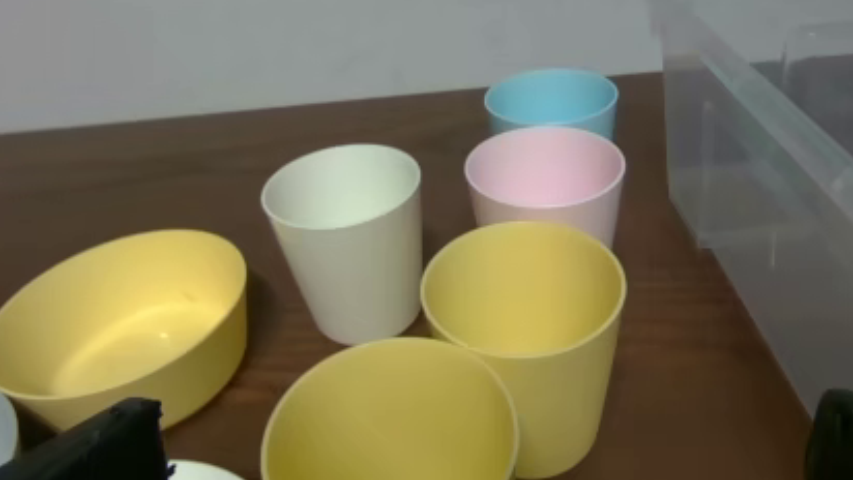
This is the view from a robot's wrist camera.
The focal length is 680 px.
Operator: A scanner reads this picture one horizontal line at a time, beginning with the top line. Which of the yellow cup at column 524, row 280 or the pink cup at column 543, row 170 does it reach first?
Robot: the pink cup
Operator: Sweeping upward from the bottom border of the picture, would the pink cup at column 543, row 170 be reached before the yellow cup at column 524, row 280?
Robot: no
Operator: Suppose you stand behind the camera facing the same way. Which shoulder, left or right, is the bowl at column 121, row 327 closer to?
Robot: left
